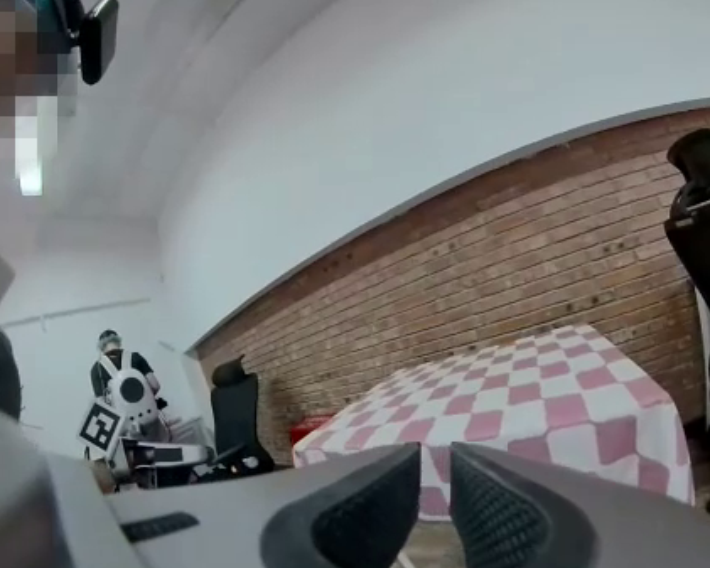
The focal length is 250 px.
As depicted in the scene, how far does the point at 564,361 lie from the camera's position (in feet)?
1.402

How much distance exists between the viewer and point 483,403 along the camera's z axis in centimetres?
42.6

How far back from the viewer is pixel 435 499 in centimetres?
37.1

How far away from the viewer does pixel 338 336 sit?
1496mm

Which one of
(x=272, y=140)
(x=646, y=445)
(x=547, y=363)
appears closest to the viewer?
(x=646, y=445)

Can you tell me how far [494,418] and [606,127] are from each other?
3.754 ft

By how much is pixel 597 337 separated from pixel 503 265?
21.02 inches

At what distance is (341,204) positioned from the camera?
126.8 centimetres

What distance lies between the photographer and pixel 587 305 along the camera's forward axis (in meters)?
0.724

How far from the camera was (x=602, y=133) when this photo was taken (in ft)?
2.154

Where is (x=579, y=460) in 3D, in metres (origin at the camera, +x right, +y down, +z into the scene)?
(0.317, 0.264, 0.224)

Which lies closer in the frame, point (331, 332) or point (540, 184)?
point (540, 184)

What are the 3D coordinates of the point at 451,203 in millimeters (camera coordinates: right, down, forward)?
(410, -372, 1068)

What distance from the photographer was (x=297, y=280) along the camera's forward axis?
1677 millimetres

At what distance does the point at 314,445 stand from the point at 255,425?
1147mm

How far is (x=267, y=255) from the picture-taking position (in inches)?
64.17

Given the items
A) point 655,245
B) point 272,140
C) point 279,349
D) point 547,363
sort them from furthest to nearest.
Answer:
point 279,349 > point 272,140 > point 655,245 > point 547,363

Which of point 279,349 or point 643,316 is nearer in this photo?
point 643,316

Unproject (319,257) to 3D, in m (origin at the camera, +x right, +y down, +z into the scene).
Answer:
(-0.193, -0.146, 1.436)

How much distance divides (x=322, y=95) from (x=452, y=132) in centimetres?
83.7

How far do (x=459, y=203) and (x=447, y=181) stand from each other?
0.135m

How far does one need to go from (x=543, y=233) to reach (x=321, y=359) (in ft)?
4.614

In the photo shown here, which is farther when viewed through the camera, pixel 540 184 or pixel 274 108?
pixel 274 108
